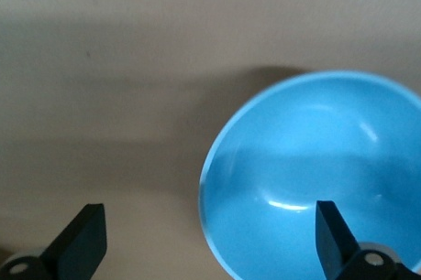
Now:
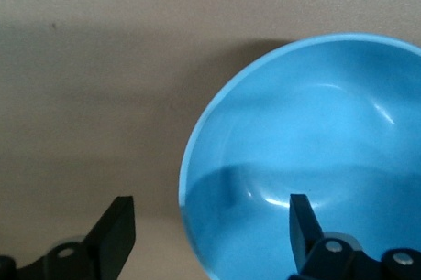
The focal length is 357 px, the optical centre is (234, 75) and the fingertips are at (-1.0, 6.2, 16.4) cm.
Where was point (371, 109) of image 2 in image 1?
[357, 127]
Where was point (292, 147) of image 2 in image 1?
[291, 157]
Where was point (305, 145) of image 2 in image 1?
[303, 155]
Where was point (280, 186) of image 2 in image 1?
[280, 189]
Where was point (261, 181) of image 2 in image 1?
[264, 185]
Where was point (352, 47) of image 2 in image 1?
[340, 80]
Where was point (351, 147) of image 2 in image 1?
[341, 156]
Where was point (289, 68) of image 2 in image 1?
[292, 96]
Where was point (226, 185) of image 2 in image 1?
[234, 189]
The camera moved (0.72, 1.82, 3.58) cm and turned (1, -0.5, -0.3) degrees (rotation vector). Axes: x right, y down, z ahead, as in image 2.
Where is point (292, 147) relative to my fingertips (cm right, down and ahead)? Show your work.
Match in image 1: (291, 157)
Lens distortion: small
Corrected for the turn = (291, 157) rotated by (-1, 0.5, 0.3) degrees = (294, 164)
Parallax in y = 164 - 147 = 17 px
Pixels from centre = 164 - 75 = 89 px
Depth = (focal length · move down - pixels from centre · move ahead) / parallax = (357 · 1.82 - 89 · 3.58) / 17 = (649.74 - 318.62) / 17 = 331.12 / 17 = 19.5 cm
Right of the camera = (x - centre x) · depth / focal length = (292 - 234) · 19.5 / 357 = 3.2 cm
Down from the camera = (y - centre y) · depth / focal length = (147 - 75) · 19.5 / 357 = 3.9 cm
From the fingertips = (right, down, depth) - fingertips = (3.2, 3.9, 19.5) - (-1.0, 6.2, 16.4) = (4.2, -2.3, 3.1) cm
Between the fingers? no
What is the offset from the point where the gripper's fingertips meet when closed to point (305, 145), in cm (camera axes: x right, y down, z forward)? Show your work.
Match in image 1: (303, 155)
Lens distortion: small
Corrected for the turn = (303, 155) rotated by (-1, 0.5, 0.3) degrees = (306, 162)
Parallax in y = 162 - 145 = 17 px
Pixels from centre = 162 - 75 = 87 px
Depth = (focal length · move down - pixels from centre · move ahead) / parallax = (357 · 1.82 - 87 · 3.58) / 17 = (649.74 - 311.46) / 17 = 338.28 / 17 = 19.9 cm
Right of the camera = (x - centre x) · depth / focal length = (305 - 234) · 19.9 / 357 = 4.0 cm
Down from the camera = (y - centre y) · depth / focal length = (145 - 75) · 19.9 / 357 = 3.9 cm
From the fingertips = (right, down, depth) - fingertips = (4.0, 3.9, 19.9) - (-1.0, 6.2, 16.4) = (5.0, -2.3, 3.5) cm
Between the fingers? no
